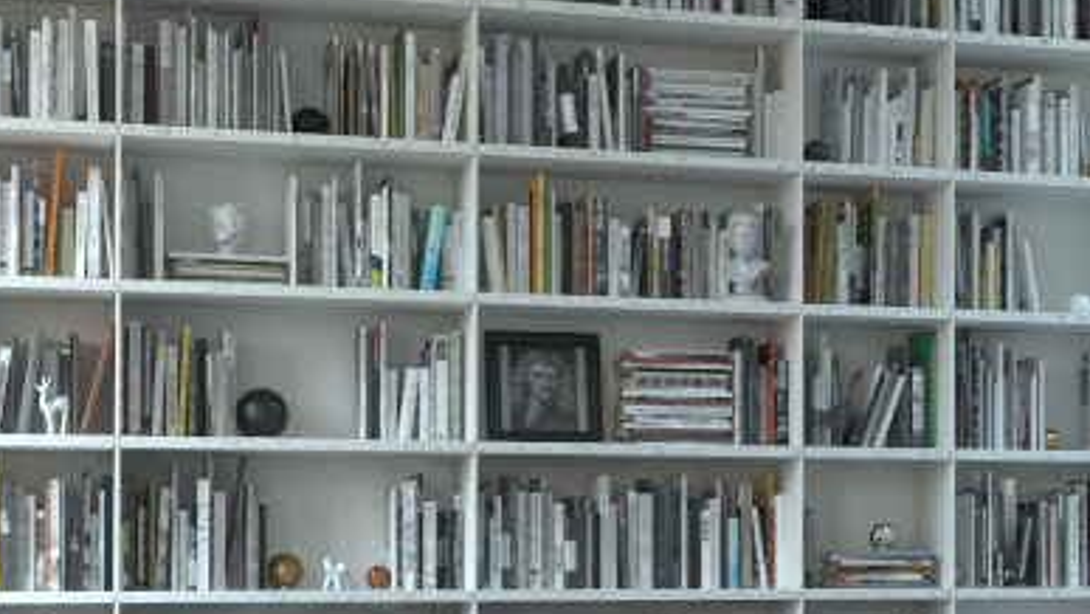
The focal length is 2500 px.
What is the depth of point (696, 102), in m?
6.558
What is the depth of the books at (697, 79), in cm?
655.8
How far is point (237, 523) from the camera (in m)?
6.122
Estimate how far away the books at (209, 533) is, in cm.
615.0
